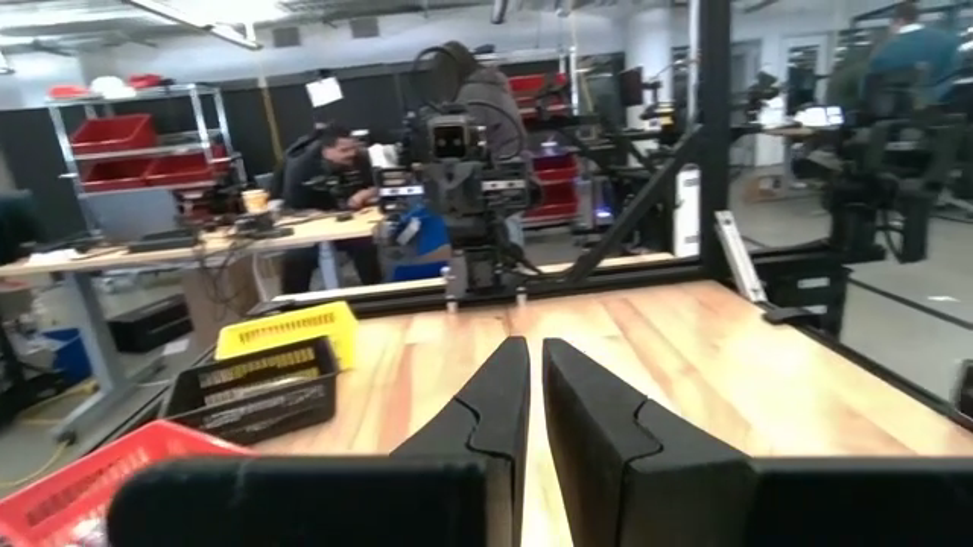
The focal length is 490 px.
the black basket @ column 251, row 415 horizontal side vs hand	left
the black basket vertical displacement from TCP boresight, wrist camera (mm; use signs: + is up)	-212
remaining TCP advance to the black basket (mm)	276
